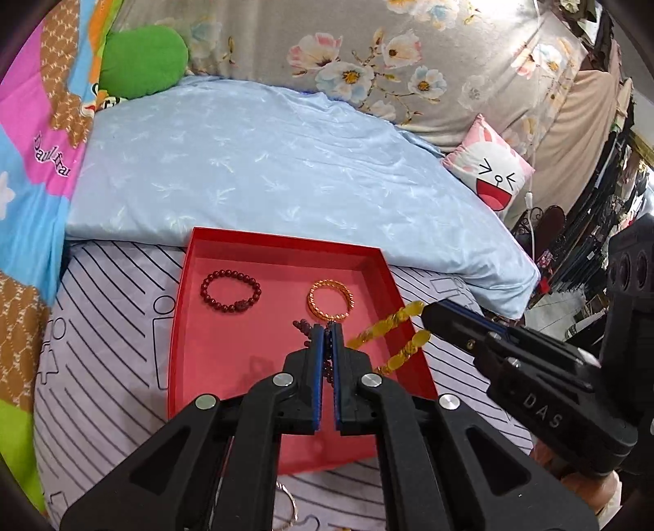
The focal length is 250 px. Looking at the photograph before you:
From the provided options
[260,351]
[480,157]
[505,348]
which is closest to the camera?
[505,348]

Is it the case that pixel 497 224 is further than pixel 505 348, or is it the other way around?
pixel 497 224

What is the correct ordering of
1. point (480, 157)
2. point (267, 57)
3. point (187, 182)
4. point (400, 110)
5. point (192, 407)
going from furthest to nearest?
1. point (400, 110)
2. point (480, 157)
3. point (267, 57)
4. point (187, 182)
5. point (192, 407)

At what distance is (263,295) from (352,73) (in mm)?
927

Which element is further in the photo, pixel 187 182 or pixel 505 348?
pixel 187 182

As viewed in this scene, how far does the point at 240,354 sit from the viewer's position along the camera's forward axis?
0.23 m

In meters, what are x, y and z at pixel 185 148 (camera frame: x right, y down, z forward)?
(-0.246, -0.203, 0.352)

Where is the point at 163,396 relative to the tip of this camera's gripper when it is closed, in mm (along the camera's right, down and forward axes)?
(-147, 83, 38)

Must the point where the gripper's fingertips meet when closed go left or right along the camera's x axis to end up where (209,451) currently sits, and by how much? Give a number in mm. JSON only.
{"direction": "left", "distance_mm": 32}

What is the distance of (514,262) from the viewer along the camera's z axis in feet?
1.98

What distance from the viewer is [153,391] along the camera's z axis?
0.544 feet

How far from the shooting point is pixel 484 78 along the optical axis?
2.307 ft

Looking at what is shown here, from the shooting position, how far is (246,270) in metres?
0.29

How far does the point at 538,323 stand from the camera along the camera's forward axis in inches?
80.30

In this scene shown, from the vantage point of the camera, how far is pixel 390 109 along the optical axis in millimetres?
911

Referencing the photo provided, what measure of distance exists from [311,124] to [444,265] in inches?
20.82

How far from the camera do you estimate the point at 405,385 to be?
0.830 feet

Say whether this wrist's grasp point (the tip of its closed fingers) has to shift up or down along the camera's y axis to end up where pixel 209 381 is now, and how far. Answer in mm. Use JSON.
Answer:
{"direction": "down", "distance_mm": 72}

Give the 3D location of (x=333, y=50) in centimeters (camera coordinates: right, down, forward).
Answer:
(2.4, -78.2, 66.3)

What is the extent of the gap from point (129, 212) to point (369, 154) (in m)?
0.59

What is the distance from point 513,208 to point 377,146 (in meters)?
0.88

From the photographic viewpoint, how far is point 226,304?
0.25 meters

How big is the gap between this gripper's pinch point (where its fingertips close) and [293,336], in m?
0.14

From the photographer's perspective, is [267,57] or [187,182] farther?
[267,57]

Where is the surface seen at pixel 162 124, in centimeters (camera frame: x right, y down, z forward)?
(-34.6, -29.6, 38.3)

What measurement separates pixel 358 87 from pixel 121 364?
108.7 centimetres
